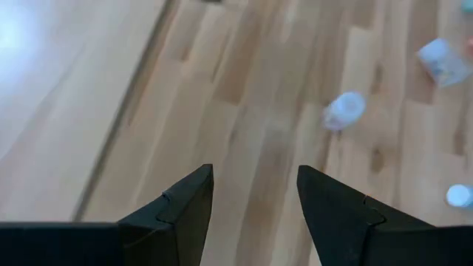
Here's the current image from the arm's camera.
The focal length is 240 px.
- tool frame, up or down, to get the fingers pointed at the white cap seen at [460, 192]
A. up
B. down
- B
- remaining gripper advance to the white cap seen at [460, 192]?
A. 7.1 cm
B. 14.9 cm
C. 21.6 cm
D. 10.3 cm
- B
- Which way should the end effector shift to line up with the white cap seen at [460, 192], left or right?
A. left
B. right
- B
